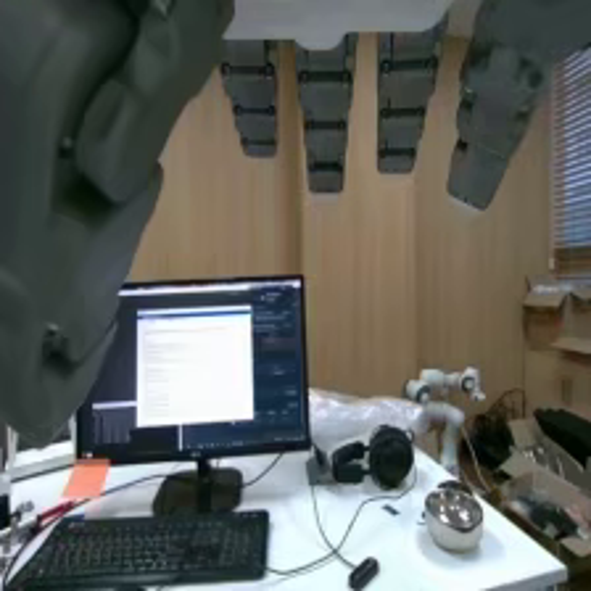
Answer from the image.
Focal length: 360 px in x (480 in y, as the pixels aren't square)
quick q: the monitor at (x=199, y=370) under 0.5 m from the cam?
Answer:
No.
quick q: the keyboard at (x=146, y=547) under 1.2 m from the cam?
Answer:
Yes.
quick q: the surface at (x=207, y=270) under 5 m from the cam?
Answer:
Yes.
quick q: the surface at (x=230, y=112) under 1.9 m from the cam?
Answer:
No.
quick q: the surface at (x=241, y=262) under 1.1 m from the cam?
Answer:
No.
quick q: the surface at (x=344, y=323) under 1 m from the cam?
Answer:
No.
